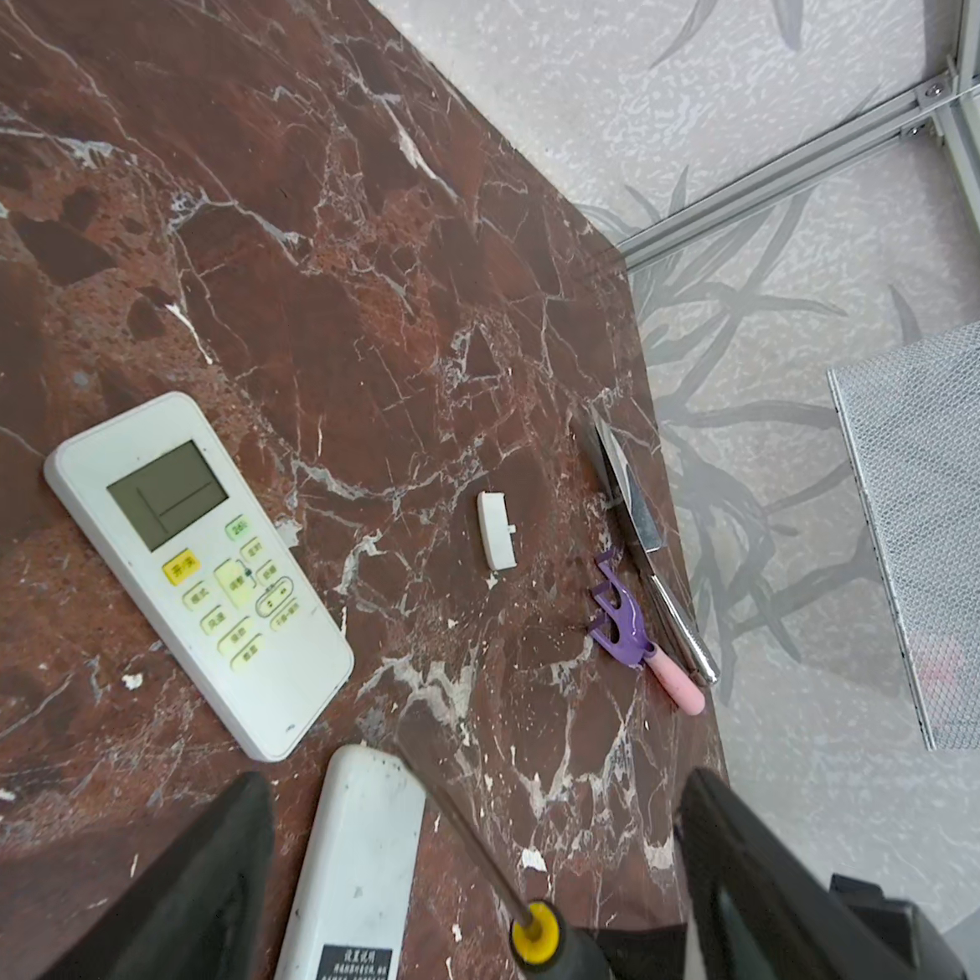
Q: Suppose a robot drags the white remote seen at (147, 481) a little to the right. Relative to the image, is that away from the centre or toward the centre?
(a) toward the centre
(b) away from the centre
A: (a) toward the centre
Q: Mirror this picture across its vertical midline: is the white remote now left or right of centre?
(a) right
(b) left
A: (a) right
